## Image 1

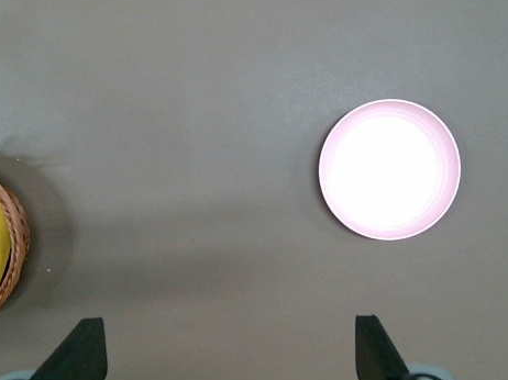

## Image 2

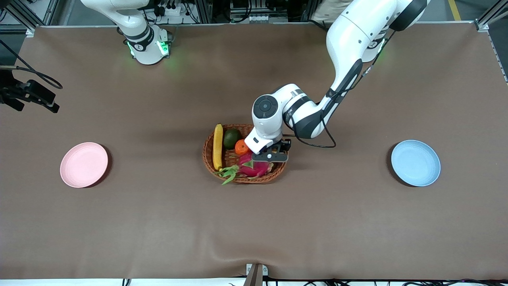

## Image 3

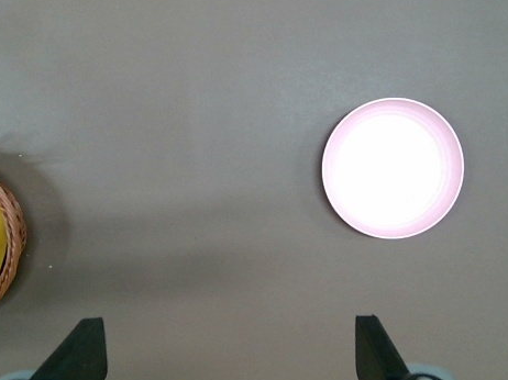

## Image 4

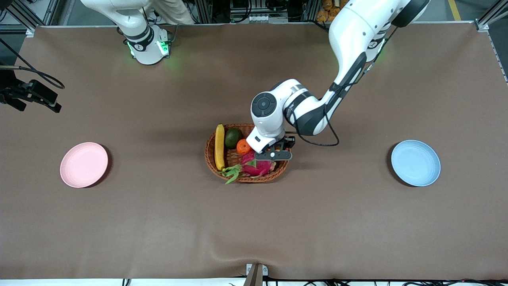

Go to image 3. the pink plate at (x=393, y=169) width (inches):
8
